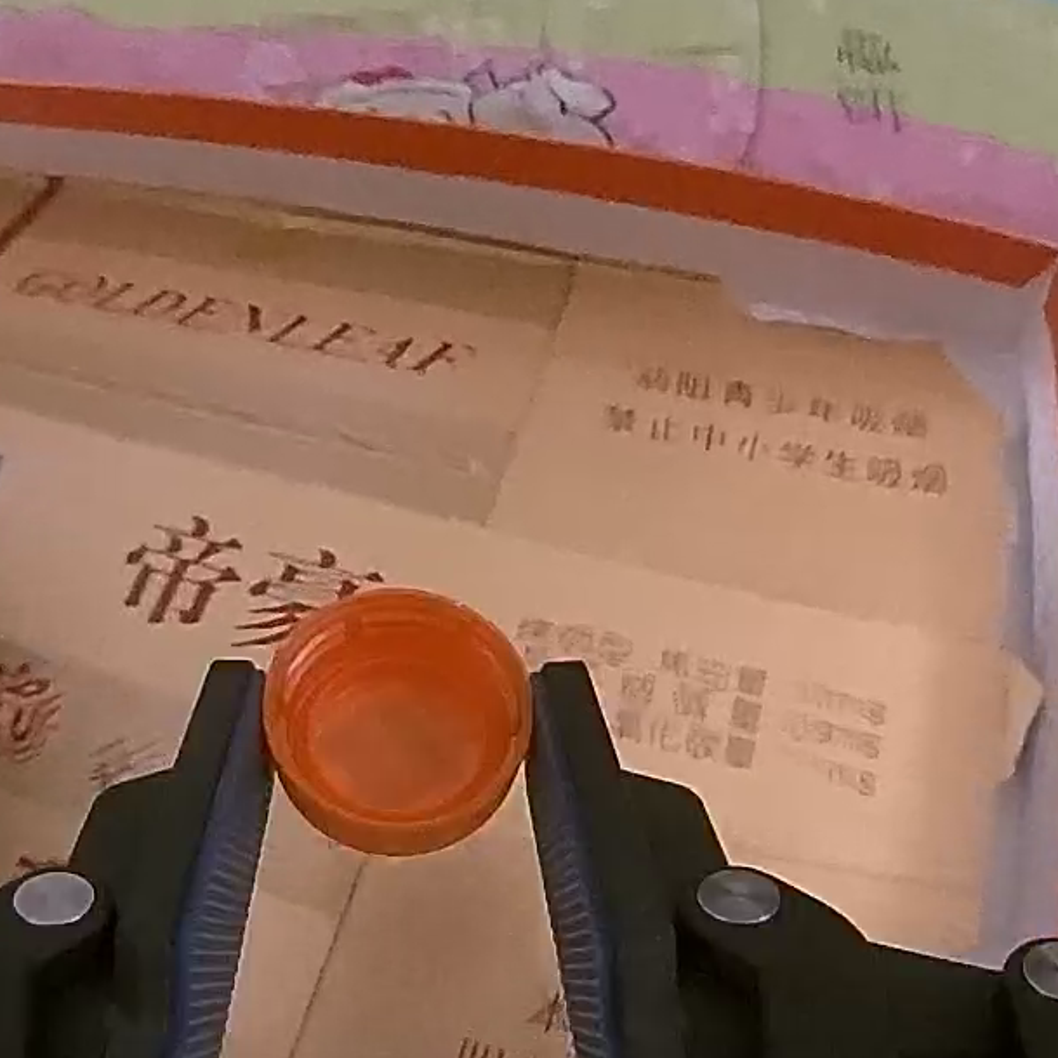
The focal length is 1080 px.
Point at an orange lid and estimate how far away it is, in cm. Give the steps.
Position in the image: (391, 702)
Endpoints: (397, 589), (397, 853)
Apparent size = 853 - 589 = 264 px
Real size ≈ 3.0 cm
Distance = focal length · real size / apparent size = 1080 · 3.0 / 264 = 12.3 cm
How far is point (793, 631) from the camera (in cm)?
17.9
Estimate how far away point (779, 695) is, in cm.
17.1
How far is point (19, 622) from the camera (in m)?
0.191
